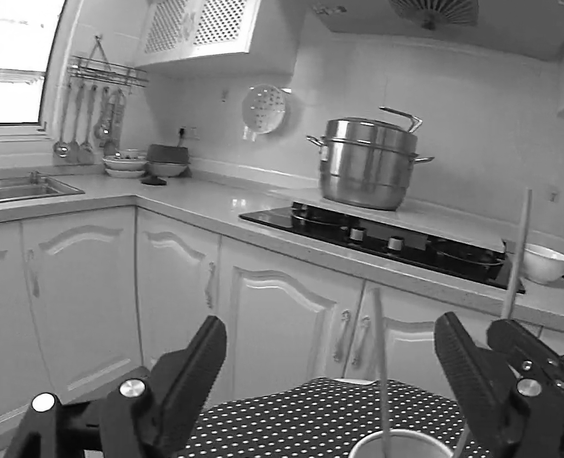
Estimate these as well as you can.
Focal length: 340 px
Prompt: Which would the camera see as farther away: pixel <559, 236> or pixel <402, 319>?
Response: It would be pixel <559, 236>.

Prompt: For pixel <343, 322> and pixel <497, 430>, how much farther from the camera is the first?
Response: Estimated 683 millimetres.

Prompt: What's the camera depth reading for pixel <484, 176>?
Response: 970 millimetres or so.

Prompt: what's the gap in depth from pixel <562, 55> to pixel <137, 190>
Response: Roughly 437 millimetres farther from the camera.

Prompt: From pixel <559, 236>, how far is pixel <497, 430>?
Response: approx 1185 millimetres

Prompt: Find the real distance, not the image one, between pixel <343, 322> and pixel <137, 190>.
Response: The distance is about 840 millimetres.

